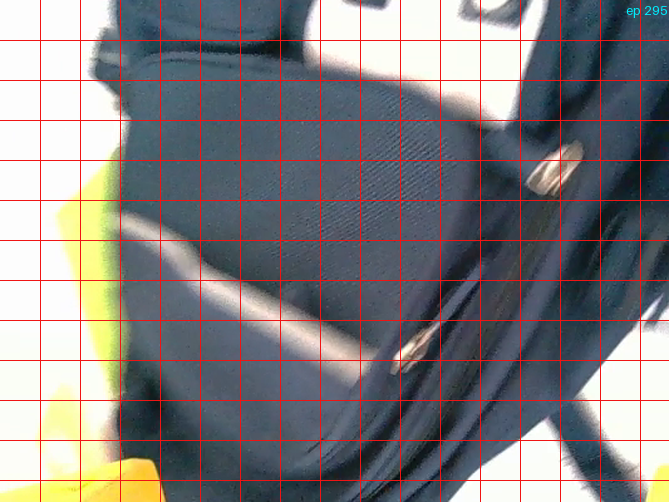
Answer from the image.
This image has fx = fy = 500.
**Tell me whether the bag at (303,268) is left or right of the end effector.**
Left.

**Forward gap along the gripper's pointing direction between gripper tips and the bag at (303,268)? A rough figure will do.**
13 centimetres.

